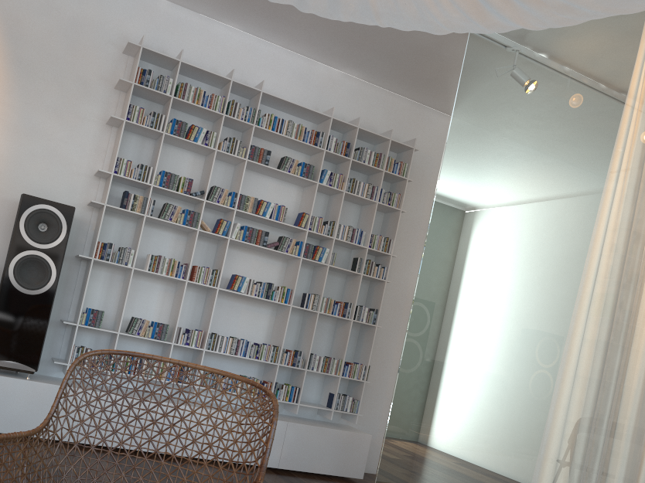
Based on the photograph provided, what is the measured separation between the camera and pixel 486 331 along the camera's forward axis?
216 cm

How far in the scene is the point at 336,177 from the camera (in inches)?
186

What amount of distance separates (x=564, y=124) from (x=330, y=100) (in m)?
3.00

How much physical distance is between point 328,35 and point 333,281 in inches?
64.7

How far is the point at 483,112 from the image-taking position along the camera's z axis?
251 cm

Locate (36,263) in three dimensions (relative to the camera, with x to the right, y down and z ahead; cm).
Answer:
(-160, 13, 380)

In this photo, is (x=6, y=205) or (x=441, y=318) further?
(x=6, y=205)

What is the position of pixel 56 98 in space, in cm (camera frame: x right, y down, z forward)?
(-159, -85, 418)

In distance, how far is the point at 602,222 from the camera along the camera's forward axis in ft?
6.12

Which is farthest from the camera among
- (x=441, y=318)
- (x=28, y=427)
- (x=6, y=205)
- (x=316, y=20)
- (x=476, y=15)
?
(x=316, y=20)

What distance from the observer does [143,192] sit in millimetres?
4368

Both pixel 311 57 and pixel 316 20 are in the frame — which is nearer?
pixel 316 20

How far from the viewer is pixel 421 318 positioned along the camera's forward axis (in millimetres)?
2505

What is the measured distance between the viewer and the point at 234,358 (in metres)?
4.57

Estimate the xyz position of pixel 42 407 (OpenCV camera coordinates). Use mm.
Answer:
(-1562, 923, 3709)

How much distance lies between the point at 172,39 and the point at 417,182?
201cm

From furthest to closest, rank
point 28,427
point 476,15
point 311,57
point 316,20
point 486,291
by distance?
point 311,57 > point 316,20 > point 28,427 > point 486,291 > point 476,15

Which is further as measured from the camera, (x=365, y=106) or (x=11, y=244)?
(x=365, y=106)

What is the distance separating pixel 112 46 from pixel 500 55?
2708mm

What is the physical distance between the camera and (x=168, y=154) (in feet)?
14.6

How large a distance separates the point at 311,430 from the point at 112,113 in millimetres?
2374

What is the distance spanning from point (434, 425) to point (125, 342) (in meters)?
2.58

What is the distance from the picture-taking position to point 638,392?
1.61m
